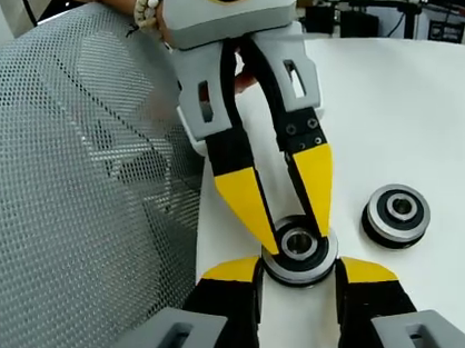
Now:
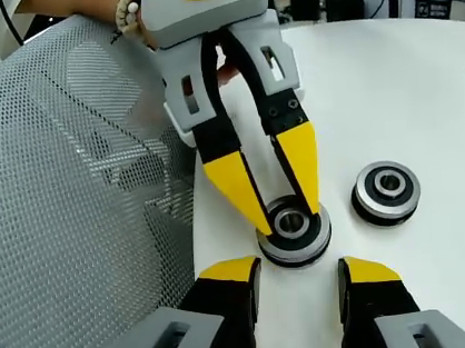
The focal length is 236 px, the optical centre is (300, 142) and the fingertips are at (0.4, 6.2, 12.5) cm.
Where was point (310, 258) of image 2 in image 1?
[315, 280]
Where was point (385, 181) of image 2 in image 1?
[397, 205]
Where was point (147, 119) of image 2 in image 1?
[155, 117]
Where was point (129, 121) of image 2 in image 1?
[137, 118]
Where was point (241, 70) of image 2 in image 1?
[260, 81]
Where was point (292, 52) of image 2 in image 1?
[315, 69]
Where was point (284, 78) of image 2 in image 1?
[305, 95]
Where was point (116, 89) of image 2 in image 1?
[127, 83]
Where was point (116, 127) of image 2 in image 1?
[122, 122]
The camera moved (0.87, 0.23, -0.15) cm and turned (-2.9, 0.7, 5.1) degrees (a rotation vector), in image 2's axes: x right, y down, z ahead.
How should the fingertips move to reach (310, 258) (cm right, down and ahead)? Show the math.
In image 1: (315, 280)
Lens distortion: too large to triangulate
Estimated depth ~ 11.4 cm
Right of the camera ~ 0.5 cm
Down from the camera ~ 6.2 cm
From the fingertips = (right, down, depth) - fingertips = (0.5, 6.2, 11.4) - (0.4, 6.2, 12.5) = (0.1, 0.0, -1.1) cm
Between the fingers? yes
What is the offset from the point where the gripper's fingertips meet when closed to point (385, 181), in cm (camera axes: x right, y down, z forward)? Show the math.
In image 1: (397, 205)
Lens distortion: too large to triangulate
Estimated depth ~ 14.1 cm
Right of the camera ~ 5.4 cm
Down from the camera ~ 2.5 cm
From the fingertips = (right, down, depth) - fingertips = (5.4, 2.5, 14.1) - (0.4, 6.2, 12.5) = (5.0, -3.7, 1.6) cm
Between the fingers? no
